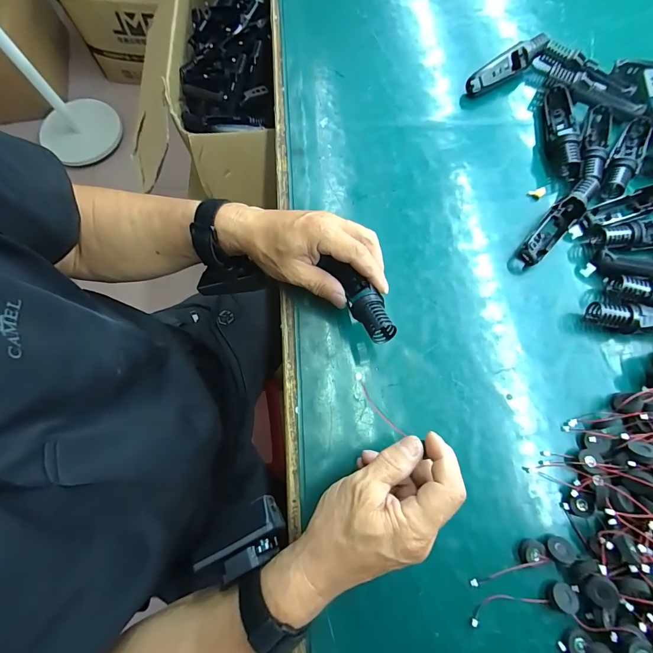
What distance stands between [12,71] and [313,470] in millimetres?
1569

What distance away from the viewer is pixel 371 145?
0.437 meters

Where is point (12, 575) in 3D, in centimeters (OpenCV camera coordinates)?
(-16.4, 13.0, 18.6)

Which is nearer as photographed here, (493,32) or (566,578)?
(566,578)

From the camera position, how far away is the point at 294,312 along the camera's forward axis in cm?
37.8

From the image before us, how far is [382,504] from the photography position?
0.829 feet

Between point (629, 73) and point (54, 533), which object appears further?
point (629, 73)

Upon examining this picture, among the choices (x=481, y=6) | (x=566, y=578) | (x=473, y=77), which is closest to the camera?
(x=566, y=578)

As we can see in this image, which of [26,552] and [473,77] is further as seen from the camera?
[473,77]

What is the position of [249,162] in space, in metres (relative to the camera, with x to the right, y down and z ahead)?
(-0.140, -0.297, 0.649)

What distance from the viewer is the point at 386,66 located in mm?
482

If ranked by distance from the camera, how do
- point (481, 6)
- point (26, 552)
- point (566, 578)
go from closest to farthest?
point (26, 552) → point (566, 578) → point (481, 6)

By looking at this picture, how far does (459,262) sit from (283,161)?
0.785 feet

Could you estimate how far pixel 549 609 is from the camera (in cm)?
30.0

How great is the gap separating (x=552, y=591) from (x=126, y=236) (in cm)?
50.1

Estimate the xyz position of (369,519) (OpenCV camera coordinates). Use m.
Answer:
(0.029, 0.131, 0.243)

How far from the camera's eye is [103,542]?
246mm

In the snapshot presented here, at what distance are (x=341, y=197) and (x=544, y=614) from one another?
44.0 cm

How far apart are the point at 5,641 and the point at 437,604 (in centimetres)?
29.4

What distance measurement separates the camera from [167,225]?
34.7 cm

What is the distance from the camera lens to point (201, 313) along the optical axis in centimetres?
57.8

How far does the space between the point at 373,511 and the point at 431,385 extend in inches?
5.82

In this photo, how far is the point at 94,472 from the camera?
243 millimetres
